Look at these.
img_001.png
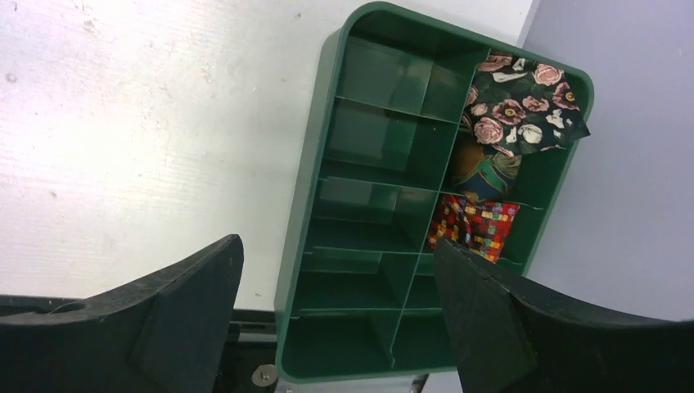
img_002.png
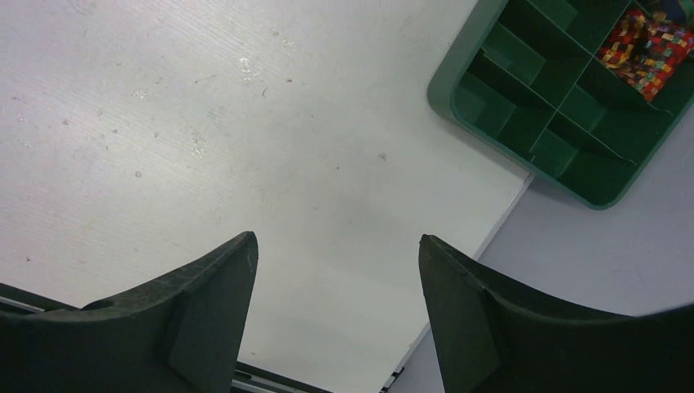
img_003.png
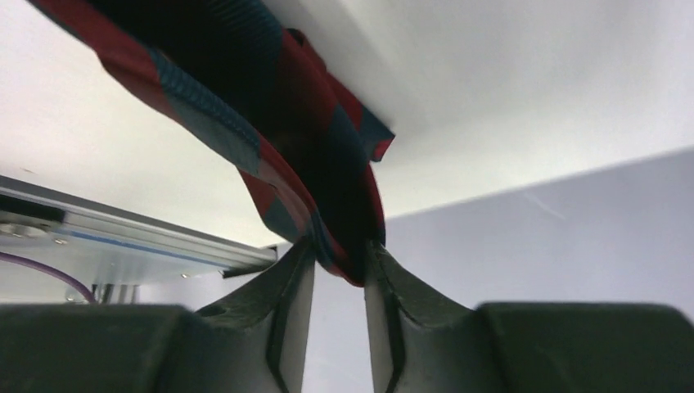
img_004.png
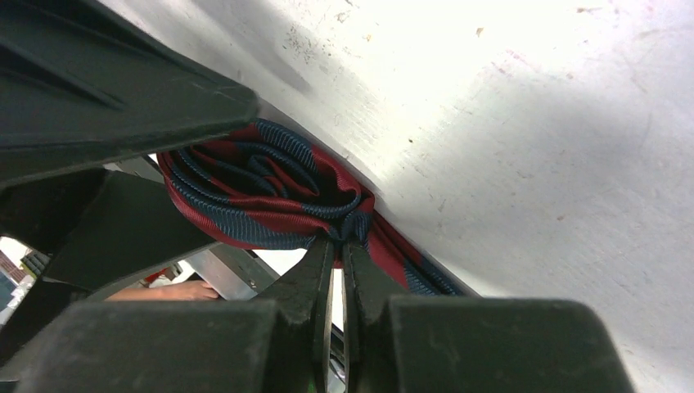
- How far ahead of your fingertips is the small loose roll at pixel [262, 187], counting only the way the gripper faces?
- About 0.5 inches.
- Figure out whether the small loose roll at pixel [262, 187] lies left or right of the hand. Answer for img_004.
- Left, that's it.
